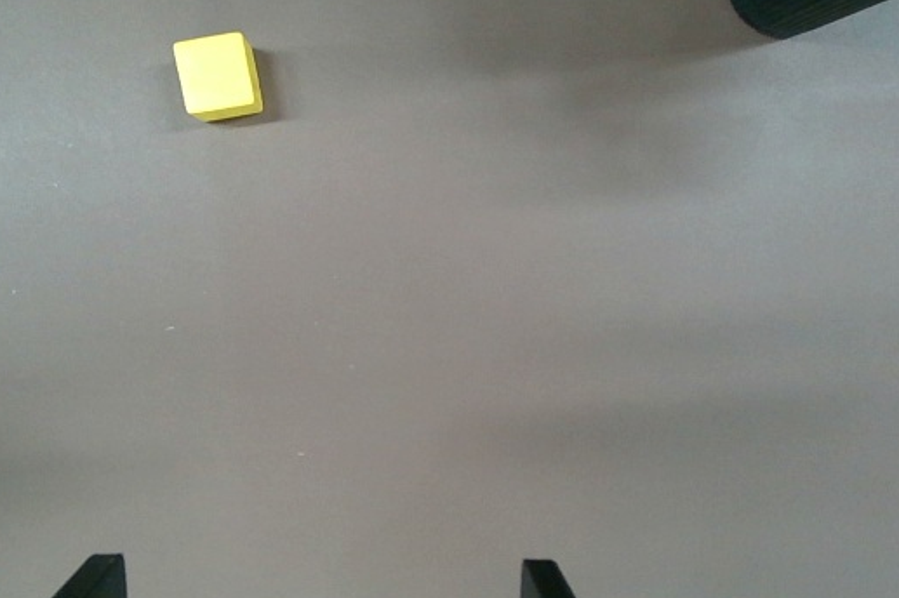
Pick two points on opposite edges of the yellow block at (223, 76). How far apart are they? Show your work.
Real size ≈ 5.5 cm
Opposite edges: (180, 84), (257, 70)
Size in pixels = √((257 - 180)² + (84 - 70)²) = 78 px
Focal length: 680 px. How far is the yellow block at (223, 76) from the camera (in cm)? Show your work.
Distance = focal length × real size / size in pixels = 680 × 5.5 / 78 = 47.9 cm
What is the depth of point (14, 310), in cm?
55.2
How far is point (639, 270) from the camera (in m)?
0.54
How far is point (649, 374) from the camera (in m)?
0.56
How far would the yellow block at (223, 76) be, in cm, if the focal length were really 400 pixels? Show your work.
Distance = focal length × real size / size in pixels = 400 × 5.5 / 78 = 28.2 cm
